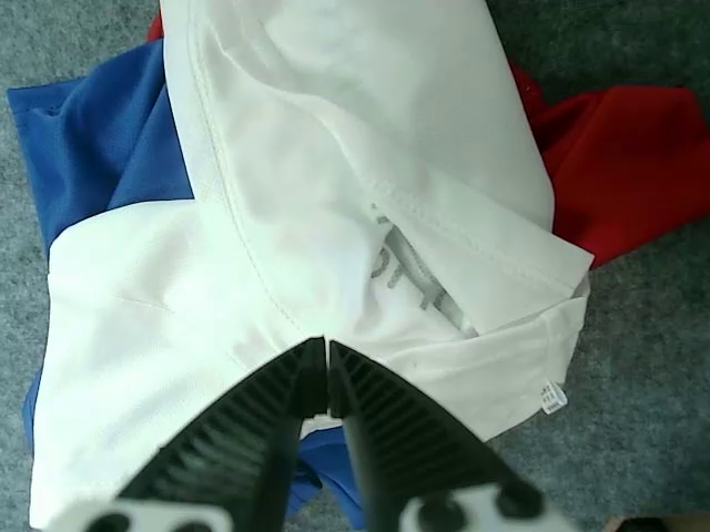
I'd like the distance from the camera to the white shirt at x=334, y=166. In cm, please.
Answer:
18.2
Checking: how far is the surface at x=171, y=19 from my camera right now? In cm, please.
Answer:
18.6
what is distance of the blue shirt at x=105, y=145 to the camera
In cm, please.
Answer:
20.1
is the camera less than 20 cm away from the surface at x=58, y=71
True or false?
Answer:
false
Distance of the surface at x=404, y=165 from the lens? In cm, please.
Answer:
17.3
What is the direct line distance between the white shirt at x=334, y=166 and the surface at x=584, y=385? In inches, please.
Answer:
5.9
